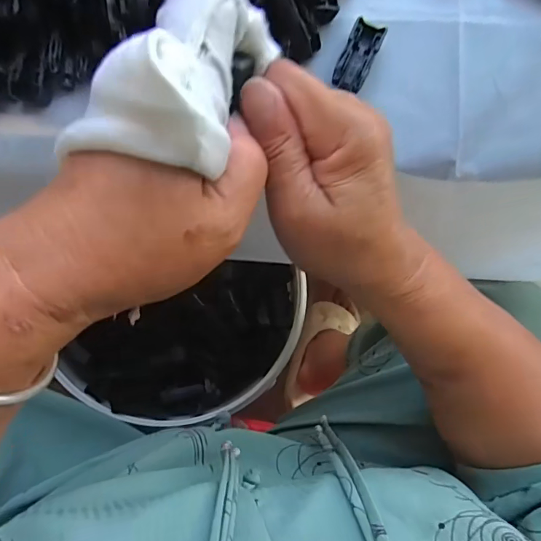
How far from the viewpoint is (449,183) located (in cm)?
29.5

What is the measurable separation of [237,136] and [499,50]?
224mm

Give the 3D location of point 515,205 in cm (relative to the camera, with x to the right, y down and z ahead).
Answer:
(16.2, -4.2, 29.3)

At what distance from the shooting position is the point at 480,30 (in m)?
0.301

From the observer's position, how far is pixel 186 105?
132 mm

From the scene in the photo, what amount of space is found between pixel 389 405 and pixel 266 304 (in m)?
0.178

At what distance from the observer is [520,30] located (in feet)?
0.986

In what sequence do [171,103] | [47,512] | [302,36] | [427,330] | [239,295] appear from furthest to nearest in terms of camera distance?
1. [239,295]
2. [302,36]
3. [427,330]
4. [47,512]
5. [171,103]

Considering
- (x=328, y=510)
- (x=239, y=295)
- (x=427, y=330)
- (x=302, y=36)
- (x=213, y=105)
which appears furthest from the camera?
(x=239, y=295)

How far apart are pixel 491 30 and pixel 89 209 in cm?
29.0

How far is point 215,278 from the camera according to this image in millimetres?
458

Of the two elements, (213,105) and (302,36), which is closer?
(213,105)

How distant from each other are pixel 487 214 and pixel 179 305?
292 millimetres

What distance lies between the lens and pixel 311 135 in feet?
0.600

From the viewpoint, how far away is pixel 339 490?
0.694 ft

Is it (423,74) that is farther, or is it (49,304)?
(423,74)

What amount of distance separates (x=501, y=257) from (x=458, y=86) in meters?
0.117

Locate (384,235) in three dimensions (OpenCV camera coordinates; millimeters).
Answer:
(50, -15, 194)

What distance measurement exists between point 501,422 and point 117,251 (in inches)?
8.49

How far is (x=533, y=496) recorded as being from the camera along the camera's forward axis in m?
0.231

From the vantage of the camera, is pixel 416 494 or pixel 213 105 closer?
pixel 213 105

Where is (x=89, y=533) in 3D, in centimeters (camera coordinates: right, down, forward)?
(-6.9, 10.1, 16.1)

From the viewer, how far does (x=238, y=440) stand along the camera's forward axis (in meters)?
0.303
